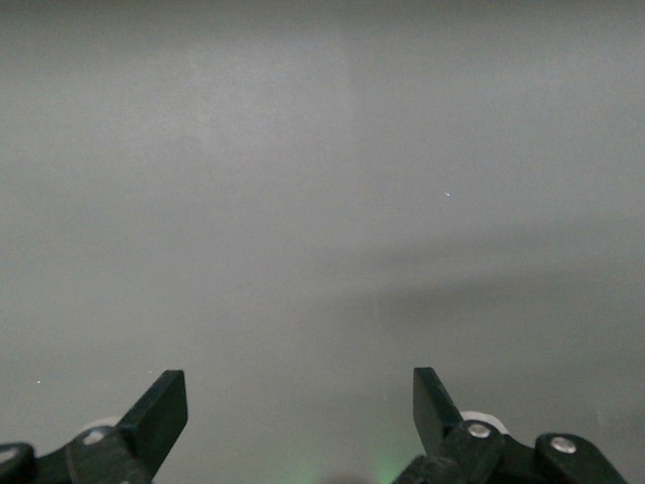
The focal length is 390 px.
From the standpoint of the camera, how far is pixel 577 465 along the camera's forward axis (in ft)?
0.29

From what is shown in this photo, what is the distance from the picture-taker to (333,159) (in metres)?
0.56

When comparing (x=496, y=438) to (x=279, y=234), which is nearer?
(x=496, y=438)

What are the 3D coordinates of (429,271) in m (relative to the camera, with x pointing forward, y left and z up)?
(0.597, -0.159, -0.039)

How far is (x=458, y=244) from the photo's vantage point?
0.59m

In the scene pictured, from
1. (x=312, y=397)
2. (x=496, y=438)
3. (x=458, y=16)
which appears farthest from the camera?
(x=312, y=397)

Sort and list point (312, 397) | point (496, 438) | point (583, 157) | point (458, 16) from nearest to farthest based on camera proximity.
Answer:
point (496, 438) < point (458, 16) < point (583, 157) < point (312, 397)

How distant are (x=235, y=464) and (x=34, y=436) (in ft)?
1.12

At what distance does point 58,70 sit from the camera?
538 mm

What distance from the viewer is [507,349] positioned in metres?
0.62

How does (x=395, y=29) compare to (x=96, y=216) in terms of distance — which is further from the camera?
(x=96, y=216)

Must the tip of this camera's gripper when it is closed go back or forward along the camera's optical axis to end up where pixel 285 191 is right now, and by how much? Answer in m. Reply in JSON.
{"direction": "forward", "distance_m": 0.408}

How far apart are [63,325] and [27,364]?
0.318 ft

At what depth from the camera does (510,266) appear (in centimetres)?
59.5

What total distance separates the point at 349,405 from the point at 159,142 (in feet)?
1.66

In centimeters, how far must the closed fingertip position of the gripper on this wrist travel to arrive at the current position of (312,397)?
51.3

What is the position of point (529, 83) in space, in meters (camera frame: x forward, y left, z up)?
(0.540, -0.285, 0.228)

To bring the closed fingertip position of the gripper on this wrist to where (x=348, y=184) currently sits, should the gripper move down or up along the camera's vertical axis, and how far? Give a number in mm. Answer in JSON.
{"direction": "up", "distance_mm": 153}

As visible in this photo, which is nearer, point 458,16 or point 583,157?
point 458,16

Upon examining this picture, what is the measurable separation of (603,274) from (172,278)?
2.178 feet

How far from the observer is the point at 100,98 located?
0.55m

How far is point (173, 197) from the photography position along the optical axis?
57.4cm

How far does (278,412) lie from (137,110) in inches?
20.28

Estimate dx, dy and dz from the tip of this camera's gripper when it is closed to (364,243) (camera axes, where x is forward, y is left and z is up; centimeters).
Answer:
(42.4, -6.8, 6.7)

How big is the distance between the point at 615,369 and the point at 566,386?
8.1 centimetres

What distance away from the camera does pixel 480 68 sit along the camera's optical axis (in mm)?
537

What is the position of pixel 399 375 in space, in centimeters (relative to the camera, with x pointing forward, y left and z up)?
(63.3, -12.0, -21.0)
